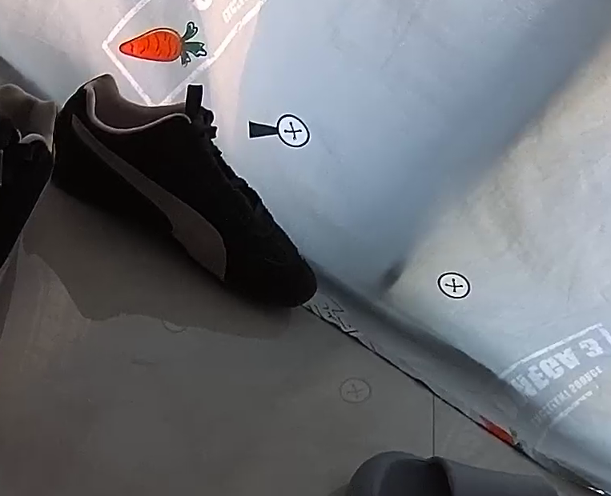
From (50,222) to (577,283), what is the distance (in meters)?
0.43

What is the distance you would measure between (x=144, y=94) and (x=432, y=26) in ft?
0.77

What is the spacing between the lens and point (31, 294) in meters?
0.34

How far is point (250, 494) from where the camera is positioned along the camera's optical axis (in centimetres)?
32.0

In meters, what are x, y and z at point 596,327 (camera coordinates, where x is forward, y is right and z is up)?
(0.503, 0.267, -0.067)

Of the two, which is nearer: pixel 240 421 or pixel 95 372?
pixel 95 372

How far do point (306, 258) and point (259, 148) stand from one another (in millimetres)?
106

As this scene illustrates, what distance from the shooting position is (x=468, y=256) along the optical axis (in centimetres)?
49.5

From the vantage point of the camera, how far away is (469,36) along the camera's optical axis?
409 mm

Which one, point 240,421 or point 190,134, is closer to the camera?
point 240,421

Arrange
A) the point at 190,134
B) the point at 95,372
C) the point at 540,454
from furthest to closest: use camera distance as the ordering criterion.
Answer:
the point at 540,454, the point at 190,134, the point at 95,372

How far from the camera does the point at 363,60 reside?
17.10 inches

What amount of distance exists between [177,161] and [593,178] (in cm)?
31.8

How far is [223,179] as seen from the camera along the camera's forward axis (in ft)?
1.42

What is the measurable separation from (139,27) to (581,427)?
0.56 meters

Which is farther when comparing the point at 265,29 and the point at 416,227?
the point at 416,227

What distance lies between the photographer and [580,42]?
393 mm

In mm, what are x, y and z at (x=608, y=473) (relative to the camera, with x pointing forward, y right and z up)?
(536, 315, -230)

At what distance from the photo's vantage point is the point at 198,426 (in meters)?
0.34

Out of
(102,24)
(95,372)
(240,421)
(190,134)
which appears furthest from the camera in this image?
(102,24)

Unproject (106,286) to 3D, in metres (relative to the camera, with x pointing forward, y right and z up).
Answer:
(0.386, -0.133, -0.021)

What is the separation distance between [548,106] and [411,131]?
10.7cm

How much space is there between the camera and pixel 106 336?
0.35 metres
